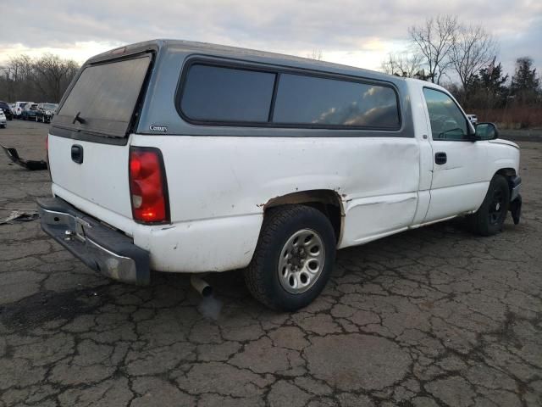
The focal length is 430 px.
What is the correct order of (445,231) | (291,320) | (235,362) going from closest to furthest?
1. (235,362)
2. (291,320)
3. (445,231)

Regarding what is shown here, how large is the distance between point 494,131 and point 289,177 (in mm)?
3107

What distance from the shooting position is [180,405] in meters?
2.29

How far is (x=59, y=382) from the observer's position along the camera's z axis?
7.99ft

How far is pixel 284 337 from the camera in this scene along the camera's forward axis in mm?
2996

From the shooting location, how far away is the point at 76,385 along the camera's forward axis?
7.95 feet

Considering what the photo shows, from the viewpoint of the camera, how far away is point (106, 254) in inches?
101

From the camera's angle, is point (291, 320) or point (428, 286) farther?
point (428, 286)

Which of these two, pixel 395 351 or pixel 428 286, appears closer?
pixel 395 351

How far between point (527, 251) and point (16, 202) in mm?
7238

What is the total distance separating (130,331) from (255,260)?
40.0 inches

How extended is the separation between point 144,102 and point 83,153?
0.79m

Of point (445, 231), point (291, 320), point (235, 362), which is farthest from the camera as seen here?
point (445, 231)

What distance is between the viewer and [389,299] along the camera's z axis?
3.65 metres

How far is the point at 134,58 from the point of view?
2.90 meters

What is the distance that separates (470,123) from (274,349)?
3.53 m

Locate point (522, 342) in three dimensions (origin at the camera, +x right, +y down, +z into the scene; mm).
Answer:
(1780, 984, 3018)

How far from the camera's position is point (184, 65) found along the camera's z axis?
2.65m

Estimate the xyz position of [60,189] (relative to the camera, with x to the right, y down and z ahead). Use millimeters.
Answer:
(-1756, -117, 3562)

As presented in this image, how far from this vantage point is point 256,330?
122 inches

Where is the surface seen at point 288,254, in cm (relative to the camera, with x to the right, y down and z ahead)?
(13, 39, 321)

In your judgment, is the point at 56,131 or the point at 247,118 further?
the point at 56,131

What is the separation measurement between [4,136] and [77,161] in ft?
66.9
